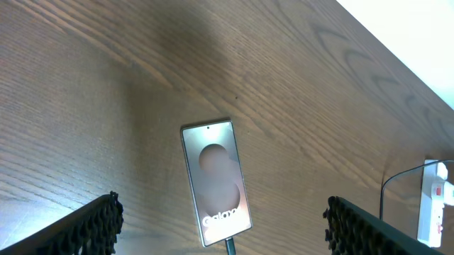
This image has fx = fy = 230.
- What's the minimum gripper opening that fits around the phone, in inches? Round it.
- Close to 3 inches.
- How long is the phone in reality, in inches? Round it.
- 6 inches.
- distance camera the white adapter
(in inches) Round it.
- Its depth is about 21 inches.
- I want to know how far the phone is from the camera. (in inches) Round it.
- Depth: 13 inches.
